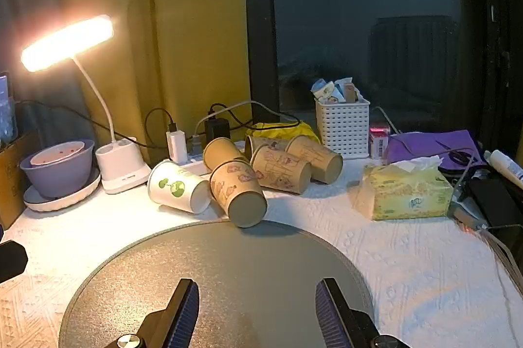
[request] If someone looks at a mirrored copy of this photo, which side, left or right, should they search for the white basket at (343, 124)?
[a] right [b] left
[reply] [b]
[request] Stitching this image onto the left end of a panorama, would the tissue pack sit nearer the stitch line than the far edge?
[a] yes [b] no
[reply] [a]
[request] A point further along the ray from the paper cup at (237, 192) past the tissue pack lies on which side of the tissue pack, right or left?
[a] left [b] right
[reply] [b]
[request] To shove the purple cloth at (405, 146) toward the middle of the image, which side of it do you press on, left or right?
[a] left [b] right
[reply] [b]
